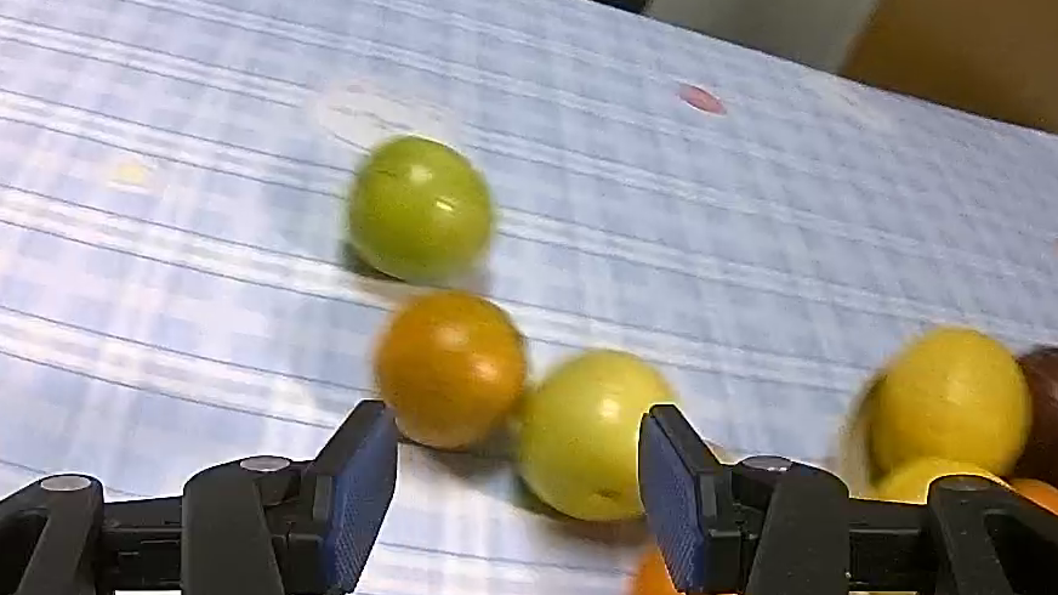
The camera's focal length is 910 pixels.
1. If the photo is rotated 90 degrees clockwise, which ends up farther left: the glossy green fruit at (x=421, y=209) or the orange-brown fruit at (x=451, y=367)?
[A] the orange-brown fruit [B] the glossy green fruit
[A]
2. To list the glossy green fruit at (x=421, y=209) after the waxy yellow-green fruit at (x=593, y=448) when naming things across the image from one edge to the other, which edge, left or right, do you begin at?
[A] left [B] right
[B]
